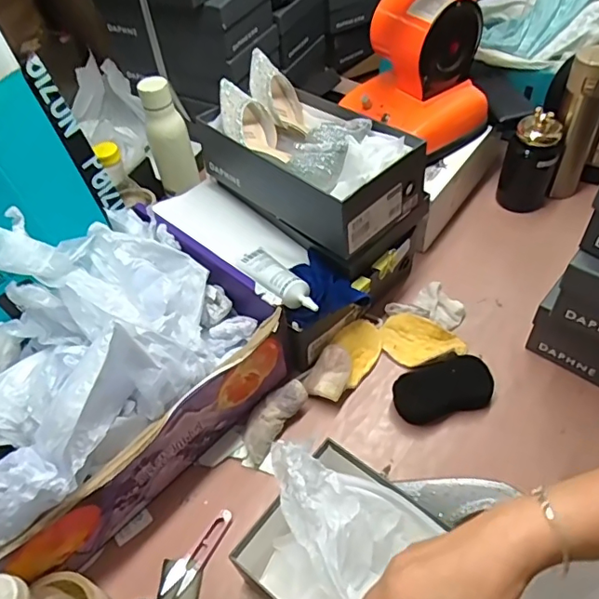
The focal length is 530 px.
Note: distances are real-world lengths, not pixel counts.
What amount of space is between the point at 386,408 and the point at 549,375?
0.737 feet

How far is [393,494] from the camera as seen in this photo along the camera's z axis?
1.773 ft

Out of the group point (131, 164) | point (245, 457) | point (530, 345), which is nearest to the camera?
point (245, 457)

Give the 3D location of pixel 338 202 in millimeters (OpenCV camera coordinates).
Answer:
(43, -109, 600)

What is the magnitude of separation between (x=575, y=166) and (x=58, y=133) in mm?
798

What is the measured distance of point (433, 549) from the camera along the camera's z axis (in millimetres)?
356

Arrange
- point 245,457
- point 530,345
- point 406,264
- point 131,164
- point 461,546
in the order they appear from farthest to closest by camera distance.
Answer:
point 131,164
point 406,264
point 530,345
point 245,457
point 461,546

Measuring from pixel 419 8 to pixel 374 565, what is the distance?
2.326 ft

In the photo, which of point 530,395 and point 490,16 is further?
point 490,16

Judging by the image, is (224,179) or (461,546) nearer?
(461,546)

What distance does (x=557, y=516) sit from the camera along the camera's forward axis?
34.1cm

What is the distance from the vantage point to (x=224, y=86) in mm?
756

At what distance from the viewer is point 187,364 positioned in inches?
22.36

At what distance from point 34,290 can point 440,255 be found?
0.58 metres

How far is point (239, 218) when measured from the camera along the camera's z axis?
2.590ft

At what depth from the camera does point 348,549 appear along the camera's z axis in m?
0.49

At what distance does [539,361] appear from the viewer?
72.3 centimetres

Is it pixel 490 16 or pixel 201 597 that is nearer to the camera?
pixel 201 597

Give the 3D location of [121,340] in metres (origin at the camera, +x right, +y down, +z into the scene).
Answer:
(-0.173, 0.040, 0.517)

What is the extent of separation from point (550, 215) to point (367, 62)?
65.2cm

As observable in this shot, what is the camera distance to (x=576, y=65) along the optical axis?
30.44 inches

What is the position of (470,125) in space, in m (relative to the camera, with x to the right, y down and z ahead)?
(0.276, -0.282, 0.862)

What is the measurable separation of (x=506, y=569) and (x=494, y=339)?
0.46 meters
